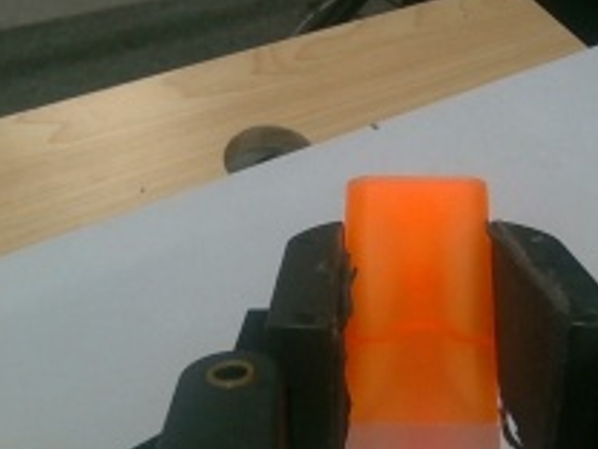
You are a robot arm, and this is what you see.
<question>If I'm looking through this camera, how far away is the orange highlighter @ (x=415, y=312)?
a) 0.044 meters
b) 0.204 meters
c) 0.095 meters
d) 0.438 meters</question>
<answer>c</answer>
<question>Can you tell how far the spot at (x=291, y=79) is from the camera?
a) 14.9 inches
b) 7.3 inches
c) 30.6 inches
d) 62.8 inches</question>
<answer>a</answer>
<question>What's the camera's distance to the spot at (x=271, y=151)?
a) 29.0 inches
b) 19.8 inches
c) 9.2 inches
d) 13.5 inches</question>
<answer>d</answer>
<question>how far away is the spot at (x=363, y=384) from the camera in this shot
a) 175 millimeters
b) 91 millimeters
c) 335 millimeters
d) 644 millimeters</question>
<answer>b</answer>
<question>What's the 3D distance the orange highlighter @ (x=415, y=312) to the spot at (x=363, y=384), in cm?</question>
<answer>1.4 centimeters.</answer>
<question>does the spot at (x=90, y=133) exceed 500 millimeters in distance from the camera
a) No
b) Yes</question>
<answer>a</answer>
